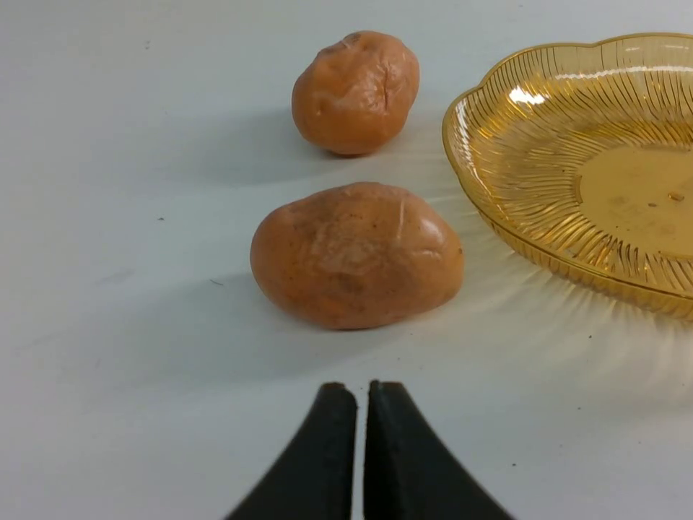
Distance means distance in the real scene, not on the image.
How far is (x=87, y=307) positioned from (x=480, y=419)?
0.186 m

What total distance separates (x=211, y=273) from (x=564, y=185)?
19.2 cm

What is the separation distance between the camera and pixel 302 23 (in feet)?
1.791

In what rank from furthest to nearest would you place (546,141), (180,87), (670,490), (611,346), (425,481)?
(180,87)
(546,141)
(611,346)
(670,490)
(425,481)

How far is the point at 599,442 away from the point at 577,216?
127mm

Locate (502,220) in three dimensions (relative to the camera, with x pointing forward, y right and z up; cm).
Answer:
(28.3, 6.7, 1.7)

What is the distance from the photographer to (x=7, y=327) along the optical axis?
0.300 m

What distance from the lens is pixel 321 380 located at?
0.272 meters

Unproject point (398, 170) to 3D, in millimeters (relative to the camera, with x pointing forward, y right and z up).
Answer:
(383, 30, 52)

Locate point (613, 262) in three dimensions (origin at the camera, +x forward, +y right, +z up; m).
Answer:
(0.311, 0.127, -0.001)

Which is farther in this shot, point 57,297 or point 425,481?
point 57,297

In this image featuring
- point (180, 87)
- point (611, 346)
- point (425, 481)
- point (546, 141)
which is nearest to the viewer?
point (425, 481)

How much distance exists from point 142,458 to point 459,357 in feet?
0.441

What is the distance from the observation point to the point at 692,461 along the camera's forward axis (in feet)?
0.794

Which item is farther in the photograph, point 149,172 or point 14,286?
point 149,172

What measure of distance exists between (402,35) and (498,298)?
29.4cm

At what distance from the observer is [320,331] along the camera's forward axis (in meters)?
0.292

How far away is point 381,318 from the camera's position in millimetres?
274

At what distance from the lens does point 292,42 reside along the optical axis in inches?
20.37

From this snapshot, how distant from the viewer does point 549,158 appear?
1.198 feet

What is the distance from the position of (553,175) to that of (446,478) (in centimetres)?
30.0

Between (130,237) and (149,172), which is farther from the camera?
(149,172)

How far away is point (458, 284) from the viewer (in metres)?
0.279
